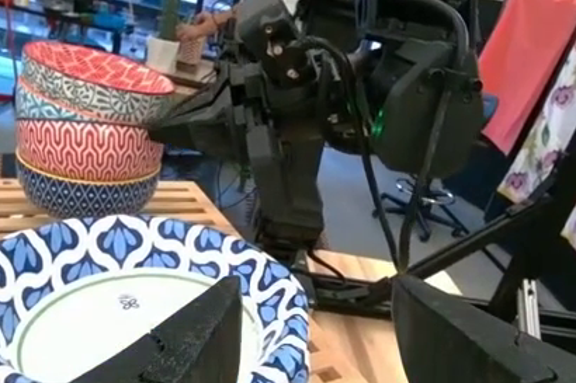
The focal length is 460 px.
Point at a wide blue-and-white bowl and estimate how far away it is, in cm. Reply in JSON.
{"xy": [49, 260], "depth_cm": 27.4}
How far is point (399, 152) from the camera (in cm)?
30.4
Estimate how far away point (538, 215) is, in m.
0.64
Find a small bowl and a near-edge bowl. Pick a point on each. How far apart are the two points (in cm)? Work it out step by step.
Small bowl: at (68, 198), depth: about 36.7 cm
Near-edge bowl: at (80, 150), depth: about 34.7 cm
Offset across the image: about 4.0 cm
Depth offset = 36.7 - 34.7 = 2.0 cm
Total distance = sqrt(offset across the image^2 + depth offset^2) = sqrt(4.0^2 + 2.0^2) = 4.5 cm
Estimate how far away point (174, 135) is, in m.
0.36
